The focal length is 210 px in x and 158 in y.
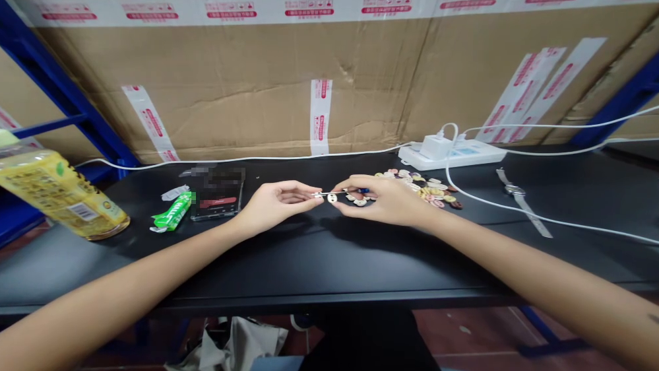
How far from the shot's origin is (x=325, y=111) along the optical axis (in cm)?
46.6

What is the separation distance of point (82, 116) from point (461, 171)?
816mm

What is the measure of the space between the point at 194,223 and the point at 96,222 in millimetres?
129

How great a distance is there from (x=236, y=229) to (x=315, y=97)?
0.386 m

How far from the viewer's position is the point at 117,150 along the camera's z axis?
1.412ft

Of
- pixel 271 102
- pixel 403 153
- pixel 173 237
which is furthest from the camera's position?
pixel 403 153

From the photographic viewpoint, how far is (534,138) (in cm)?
60.0

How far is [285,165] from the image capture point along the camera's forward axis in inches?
20.19

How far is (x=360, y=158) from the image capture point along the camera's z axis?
55.0 centimetres

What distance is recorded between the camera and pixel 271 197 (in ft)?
0.902

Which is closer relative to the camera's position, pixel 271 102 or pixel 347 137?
pixel 271 102

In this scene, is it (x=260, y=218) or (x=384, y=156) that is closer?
(x=260, y=218)

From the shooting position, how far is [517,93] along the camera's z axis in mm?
483

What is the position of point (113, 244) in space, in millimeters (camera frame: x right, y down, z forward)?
(-328, 119, 290)

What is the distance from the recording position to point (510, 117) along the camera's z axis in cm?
53.2

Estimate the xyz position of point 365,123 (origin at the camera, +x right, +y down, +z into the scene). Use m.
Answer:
(0.085, -0.201, 0.505)

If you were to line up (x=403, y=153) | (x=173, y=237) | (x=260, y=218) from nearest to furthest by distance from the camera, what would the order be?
(x=260, y=218)
(x=173, y=237)
(x=403, y=153)

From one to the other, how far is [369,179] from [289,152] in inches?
11.73

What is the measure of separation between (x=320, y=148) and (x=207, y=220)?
0.332 m

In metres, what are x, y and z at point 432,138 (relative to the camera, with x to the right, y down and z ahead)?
(0.204, -0.129, 0.443)

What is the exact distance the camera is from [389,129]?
52.6 centimetres

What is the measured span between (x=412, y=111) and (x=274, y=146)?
340mm
